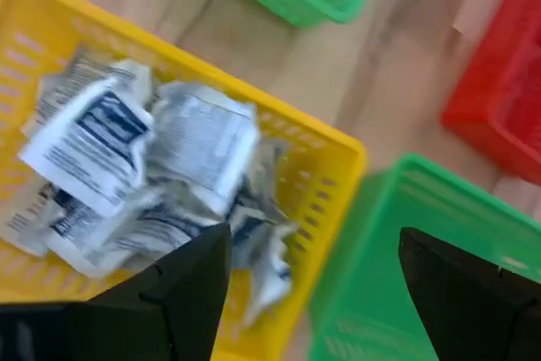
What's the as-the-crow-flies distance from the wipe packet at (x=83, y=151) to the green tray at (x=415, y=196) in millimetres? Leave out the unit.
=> 191
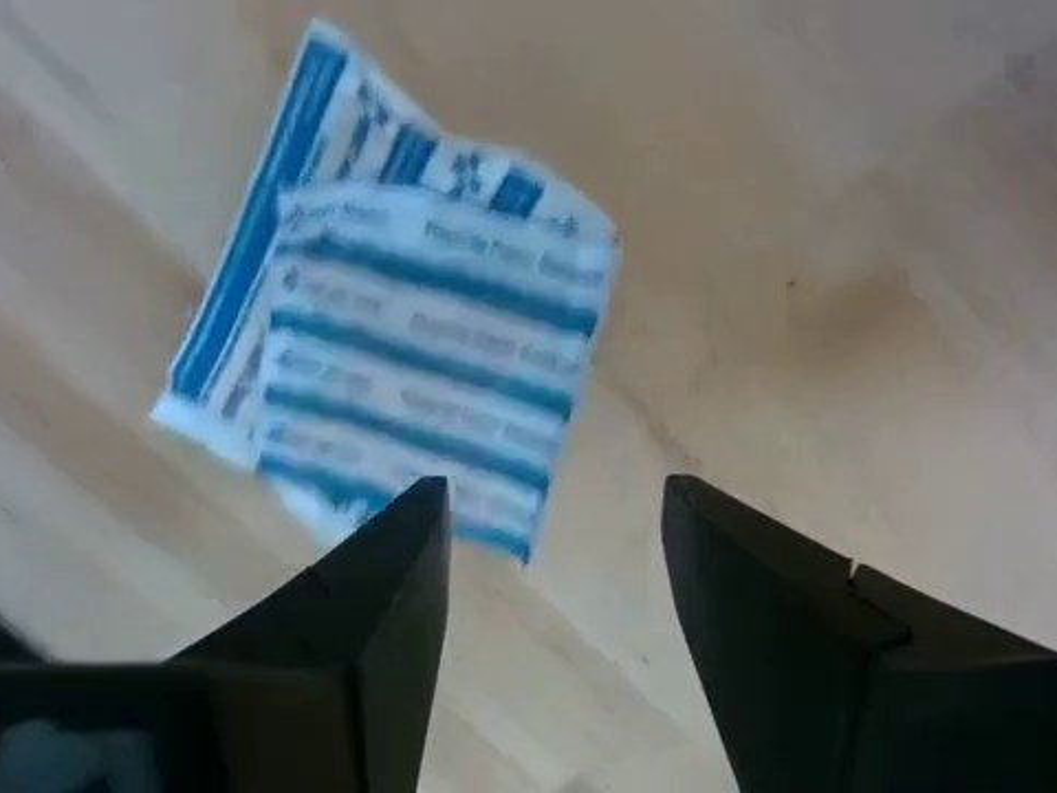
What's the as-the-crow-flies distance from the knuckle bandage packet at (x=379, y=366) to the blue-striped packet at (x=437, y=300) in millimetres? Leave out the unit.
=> 17
